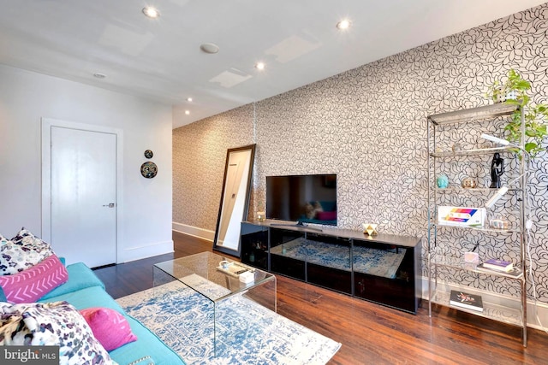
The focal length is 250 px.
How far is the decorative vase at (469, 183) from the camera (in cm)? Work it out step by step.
Edge pixels: (461, 182), (477, 182)
Physical size ≈ 15.2 cm
Size in pixels = 477 − 461 = 16 px
Depth = focal length × physical size ÷ size in pixels = 250 × 15.2 ÷ 16 = 237.5 cm
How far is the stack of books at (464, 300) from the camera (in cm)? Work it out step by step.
Edge pixels: (449, 296), (482, 304)
Physical size ≈ 31.0 cm
Size in pixels = √((482 − 449)² + (304 − 296)²) = 34 px
Depth = focal length × physical size ÷ size in pixels = 250 × 31.0 ÷ 34 = 227.9 cm
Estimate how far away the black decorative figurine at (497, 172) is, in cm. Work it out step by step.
Edge pixels: (498, 152), (496, 188)
Physical size ≈ 32.5 cm
Size in pixels = √((498 − 496)² + (188 − 152)²) = 36 px
Depth = focal length × physical size ÷ size in pixels = 250 × 32.5 ÷ 36 = 225.7 cm
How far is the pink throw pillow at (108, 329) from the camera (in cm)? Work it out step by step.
Edge pixels: (92, 307), (118, 348)
Physical size ≈ 23.5 cm
Size in pixels = √((118 − 92)² + (348 − 307)²) = 49 px
Depth = focal length × physical size ÷ size in pixels = 250 × 23.5 ÷ 49 = 119.9 cm
